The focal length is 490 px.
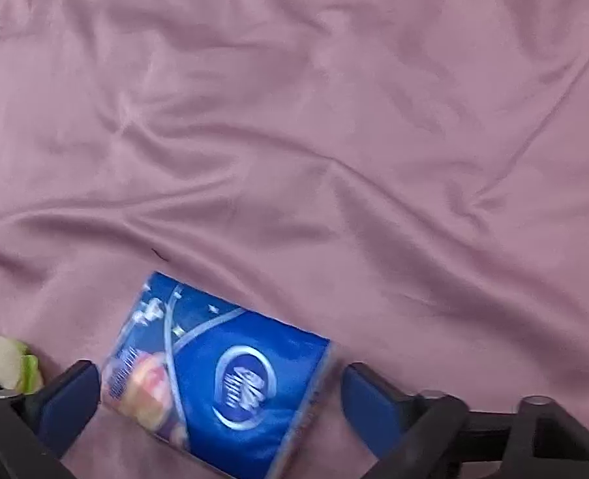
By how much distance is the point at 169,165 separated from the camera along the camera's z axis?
0.203 meters

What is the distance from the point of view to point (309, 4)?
22.3 centimetres

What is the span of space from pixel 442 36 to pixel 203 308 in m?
0.154

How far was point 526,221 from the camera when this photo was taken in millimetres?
154

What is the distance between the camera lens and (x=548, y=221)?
151mm

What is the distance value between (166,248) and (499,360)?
0.418ft

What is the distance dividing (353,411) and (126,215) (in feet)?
0.416

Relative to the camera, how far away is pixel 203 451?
0.121m

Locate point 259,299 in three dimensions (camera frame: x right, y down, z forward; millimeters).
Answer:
(-12, 21, 168)

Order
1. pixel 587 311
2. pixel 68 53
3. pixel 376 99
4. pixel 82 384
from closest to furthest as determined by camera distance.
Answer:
pixel 82 384
pixel 587 311
pixel 376 99
pixel 68 53

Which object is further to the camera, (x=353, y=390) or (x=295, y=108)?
(x=295, y=108)

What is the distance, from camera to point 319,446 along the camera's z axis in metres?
0.141

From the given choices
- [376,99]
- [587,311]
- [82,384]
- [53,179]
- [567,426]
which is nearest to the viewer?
[567,426]

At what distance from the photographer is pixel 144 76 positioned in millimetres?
231

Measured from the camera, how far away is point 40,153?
234 mm

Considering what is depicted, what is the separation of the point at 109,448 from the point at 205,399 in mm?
64

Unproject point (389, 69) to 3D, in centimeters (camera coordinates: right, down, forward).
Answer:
(4.2, -7.1, 19.6)

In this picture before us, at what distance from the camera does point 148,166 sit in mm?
207

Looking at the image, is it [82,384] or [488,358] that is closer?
[82,384]

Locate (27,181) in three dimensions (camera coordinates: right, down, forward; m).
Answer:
(-0.139, -0.032, 0.228)

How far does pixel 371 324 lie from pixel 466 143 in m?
0.076

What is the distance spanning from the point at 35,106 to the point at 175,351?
20.2 centimetres

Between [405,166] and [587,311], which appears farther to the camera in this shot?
[405,166]
